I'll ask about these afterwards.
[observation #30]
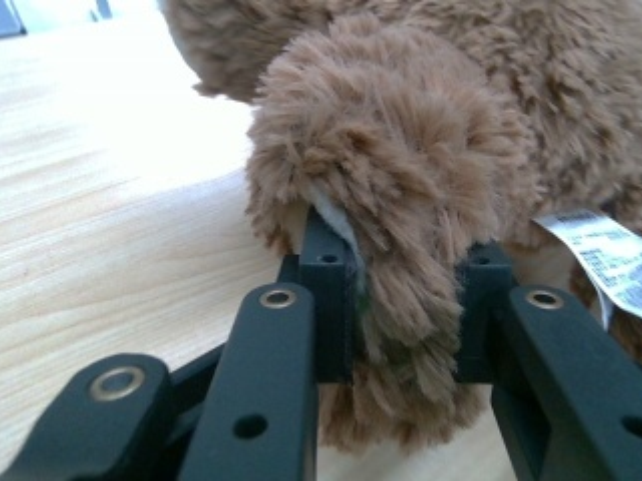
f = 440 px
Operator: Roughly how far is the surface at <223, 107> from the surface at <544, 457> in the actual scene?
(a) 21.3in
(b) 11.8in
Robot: (b)
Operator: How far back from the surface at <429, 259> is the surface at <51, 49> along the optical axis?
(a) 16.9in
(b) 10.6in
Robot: (b)
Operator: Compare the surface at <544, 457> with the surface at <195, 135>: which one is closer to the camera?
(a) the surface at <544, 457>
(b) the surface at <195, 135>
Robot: (a)
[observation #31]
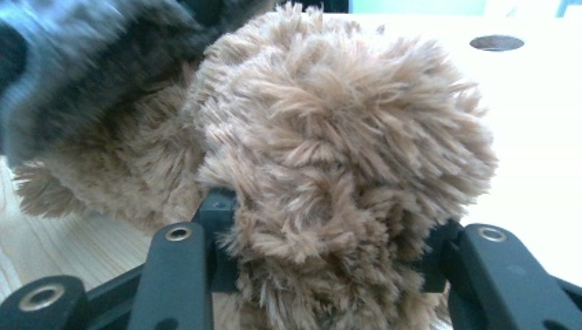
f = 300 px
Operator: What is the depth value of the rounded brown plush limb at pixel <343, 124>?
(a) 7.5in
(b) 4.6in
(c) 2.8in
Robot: (c)
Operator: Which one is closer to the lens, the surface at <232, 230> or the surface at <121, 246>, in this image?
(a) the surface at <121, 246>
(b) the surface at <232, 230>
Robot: (b)
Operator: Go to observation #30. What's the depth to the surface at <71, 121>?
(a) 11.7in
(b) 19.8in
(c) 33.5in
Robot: (a)
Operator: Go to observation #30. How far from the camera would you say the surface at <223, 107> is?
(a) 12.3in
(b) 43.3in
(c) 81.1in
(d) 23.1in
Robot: (a)
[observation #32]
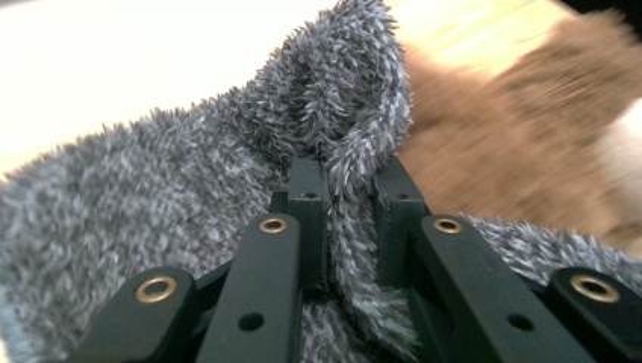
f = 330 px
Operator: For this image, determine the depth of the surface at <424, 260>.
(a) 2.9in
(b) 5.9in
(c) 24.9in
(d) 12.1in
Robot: (a)
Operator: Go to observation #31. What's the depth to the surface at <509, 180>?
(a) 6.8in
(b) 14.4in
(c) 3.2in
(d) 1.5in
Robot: (a)
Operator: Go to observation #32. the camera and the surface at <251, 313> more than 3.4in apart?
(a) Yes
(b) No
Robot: (b)
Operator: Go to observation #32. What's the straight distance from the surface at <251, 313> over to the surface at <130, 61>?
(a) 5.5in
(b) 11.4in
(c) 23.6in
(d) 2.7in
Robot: (b)
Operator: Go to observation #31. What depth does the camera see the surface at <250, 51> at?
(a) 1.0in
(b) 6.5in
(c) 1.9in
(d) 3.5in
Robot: (d)
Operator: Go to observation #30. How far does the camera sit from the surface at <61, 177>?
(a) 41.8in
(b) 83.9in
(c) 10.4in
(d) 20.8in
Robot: (c)
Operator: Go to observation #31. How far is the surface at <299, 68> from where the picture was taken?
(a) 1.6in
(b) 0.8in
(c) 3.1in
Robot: (c)
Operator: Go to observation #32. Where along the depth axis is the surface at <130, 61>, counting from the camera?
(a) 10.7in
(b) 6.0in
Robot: (a)
